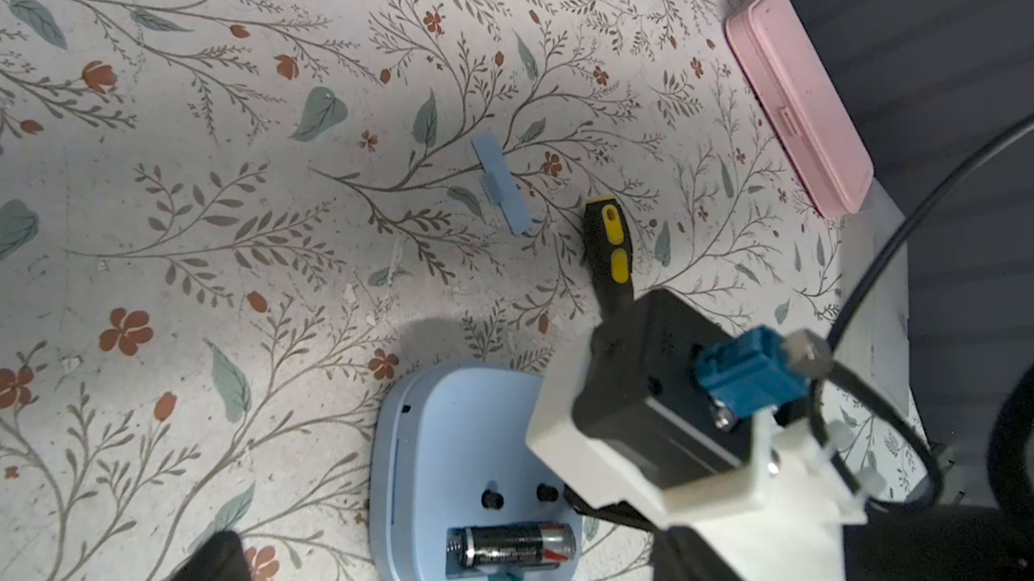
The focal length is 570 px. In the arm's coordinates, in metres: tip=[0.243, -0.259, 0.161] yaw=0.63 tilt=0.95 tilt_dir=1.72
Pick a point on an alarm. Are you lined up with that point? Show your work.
Alarm: pixel (451, 430)
Spot straight below the gripper: (232, 497)
Gap right in the image ≈ 0.070 m
Gap up in the image ≈ 0.022 m
Image right, in the arm's axes = (cos(yaw), sin(yaw)) = (cos(0.63), sin(0.63)) = (0.808, 0.589)
Image up, in the arm's axes = (-sin(yaw), cos(yaw)) = (-0.589, 0.808)
Move = gap right * image right + gap up * image up = 0.070 * (0.808, 0.589) + 0.022 * (-0.589, 0.808) = (0.044, 0.059) m
Goal = tip + move = (0.243, -0.259) + (0.044, 0.059) = (0.287, -0.200) m
Distance to move = sqrt(0.044^2 + 0.059^2) = 0.074 m
Lined up (within 0.02 m)? 0.074 >= 0.02, so no
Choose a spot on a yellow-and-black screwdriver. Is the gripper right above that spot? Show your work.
Yellow-and-black screwdriver: pixel (610, 256)
Spot straight below the gripper: (232, 497)
Gap right in the image ≈ 0.195 m
Gap up in the image ≈ 0.114 m
Image right, in the arm's axes = (cos(yaw), sin(yaw)) = (cos(0.63), sin(0.63)) = (0.808, 0.589)
Image up, in the arm's axes = (-sin(yaw), cos(yaw)) = (-0.589, 0.808)
Move = gap right * image right + gap up * image up = 0.195 * (0.808, 0.589) + 0.114 * (-0.589, 0.808) = (0.090, 0.207) m
Goal = tip + move = (0.243, -0.259) + (0.090, 0.207) = (0.333, -0.052) m
Distance to move = sqrt(0.090^2 + 0.207^2) = 0.226 m
Lined up (within 0.02 m)? 0.226 >= 0.02, so no
